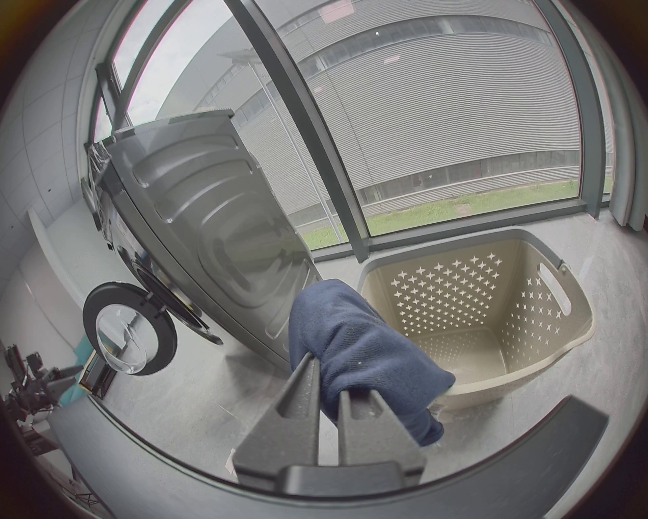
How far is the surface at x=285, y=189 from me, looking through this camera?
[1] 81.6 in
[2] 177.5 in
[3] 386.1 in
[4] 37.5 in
4
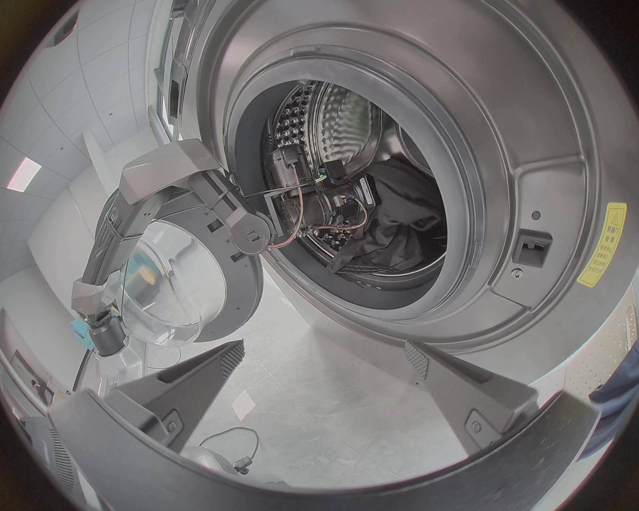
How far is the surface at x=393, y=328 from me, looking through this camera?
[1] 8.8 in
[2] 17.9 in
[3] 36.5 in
1
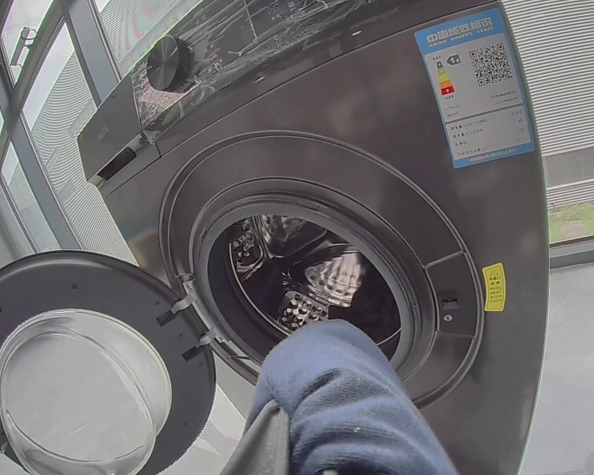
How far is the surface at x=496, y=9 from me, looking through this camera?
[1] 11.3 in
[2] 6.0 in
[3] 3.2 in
2
